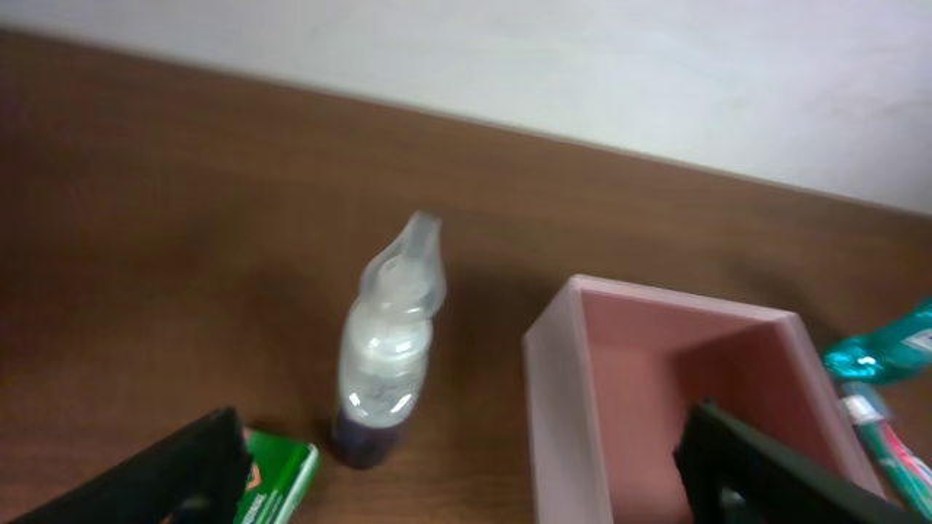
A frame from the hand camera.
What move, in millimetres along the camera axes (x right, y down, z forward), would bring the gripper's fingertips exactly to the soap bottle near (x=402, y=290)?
[-26, -22, 105]

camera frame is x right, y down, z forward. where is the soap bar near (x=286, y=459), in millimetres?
[-105, 113, 271]

